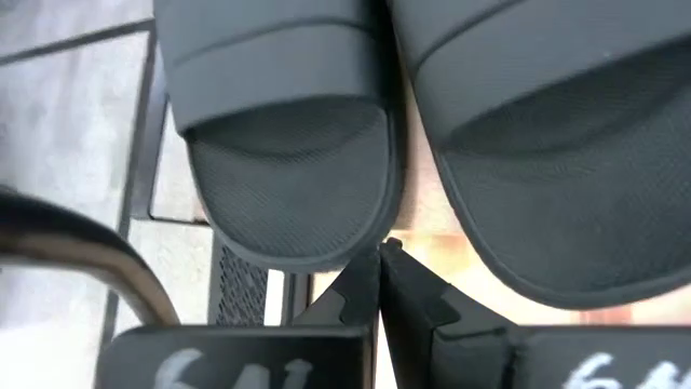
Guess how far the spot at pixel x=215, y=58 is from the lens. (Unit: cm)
About 12.1 cm.
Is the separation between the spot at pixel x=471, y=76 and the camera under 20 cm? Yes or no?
Yes.
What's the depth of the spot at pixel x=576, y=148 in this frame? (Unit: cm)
It's 10.4 cm away.
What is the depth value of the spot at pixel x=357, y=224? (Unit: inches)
The camera is 4.6 in from the spot at pixel x=357, y=224.
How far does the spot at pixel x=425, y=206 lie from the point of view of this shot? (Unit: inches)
Approximately 4.9 in.
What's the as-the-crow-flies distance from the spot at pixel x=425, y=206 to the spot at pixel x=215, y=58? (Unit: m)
Best guess: 0.090 m.
